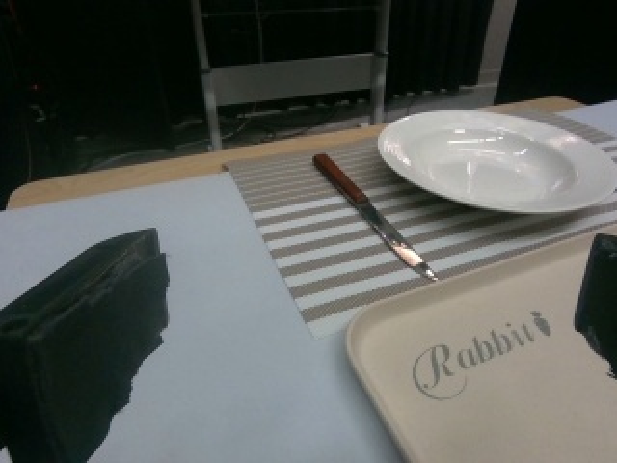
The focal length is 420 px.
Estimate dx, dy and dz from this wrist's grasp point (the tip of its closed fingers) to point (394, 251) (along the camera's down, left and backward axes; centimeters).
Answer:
(0.8, -5.0, -20.4)

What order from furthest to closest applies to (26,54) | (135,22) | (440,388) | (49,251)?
(26,54), (135,22), (49,251), (440,388)

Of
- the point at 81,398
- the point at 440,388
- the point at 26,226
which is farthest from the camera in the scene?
the point at 26,226

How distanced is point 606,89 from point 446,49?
150.9 cm

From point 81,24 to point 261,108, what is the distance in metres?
0.932

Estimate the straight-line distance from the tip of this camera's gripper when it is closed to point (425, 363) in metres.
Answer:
0.145

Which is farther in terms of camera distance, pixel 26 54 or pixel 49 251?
pixel 26 54

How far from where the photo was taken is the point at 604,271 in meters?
0.074

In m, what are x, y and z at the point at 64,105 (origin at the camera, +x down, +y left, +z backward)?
(-0.519, 0.998, -1.765)

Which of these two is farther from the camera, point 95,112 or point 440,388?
point 95,112

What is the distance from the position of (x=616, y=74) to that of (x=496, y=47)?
1.772 metres

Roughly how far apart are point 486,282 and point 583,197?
0.121 m

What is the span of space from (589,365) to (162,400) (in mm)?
235

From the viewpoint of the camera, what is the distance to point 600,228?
337 millimetres

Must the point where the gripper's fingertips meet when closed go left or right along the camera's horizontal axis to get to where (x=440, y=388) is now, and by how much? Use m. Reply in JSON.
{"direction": "right", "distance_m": 0.054}

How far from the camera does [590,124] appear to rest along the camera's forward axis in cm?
52.4

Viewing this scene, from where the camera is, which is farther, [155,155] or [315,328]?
[155,155]

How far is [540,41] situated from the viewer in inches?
49.43

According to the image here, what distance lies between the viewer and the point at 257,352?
0.246 m

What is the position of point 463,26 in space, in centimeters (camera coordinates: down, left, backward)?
(-117.3, -88.7, -233.2)

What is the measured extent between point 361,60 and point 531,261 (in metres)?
1.657

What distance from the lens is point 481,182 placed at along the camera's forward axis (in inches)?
15.36

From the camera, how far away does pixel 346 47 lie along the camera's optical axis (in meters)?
2.138

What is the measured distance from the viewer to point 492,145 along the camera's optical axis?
0.440m

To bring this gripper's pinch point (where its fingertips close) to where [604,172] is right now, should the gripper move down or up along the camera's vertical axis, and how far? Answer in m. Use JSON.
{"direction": "up", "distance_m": 0.059}

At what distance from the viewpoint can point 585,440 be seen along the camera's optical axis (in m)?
0.193

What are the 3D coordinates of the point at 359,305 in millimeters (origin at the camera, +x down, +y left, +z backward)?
(49, -34, -273)
